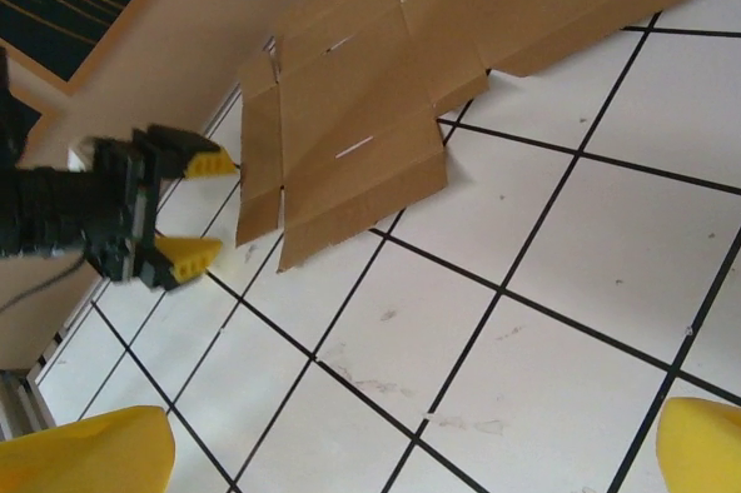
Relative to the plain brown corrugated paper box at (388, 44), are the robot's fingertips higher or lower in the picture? Lower
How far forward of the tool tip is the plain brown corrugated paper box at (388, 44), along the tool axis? 42.4 centimetres
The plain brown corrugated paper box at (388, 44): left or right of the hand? Left
